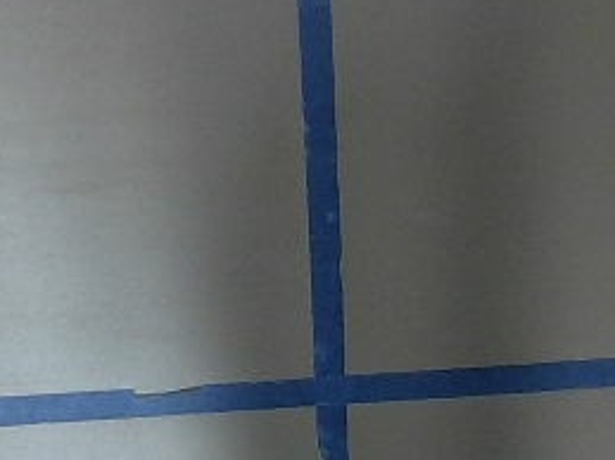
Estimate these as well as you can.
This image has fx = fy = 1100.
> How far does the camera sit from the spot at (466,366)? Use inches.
14.2
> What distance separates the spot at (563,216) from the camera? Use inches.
13.9
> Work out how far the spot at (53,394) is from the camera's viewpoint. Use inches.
13.8
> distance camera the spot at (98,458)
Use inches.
14.0
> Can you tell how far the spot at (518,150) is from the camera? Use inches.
13.7
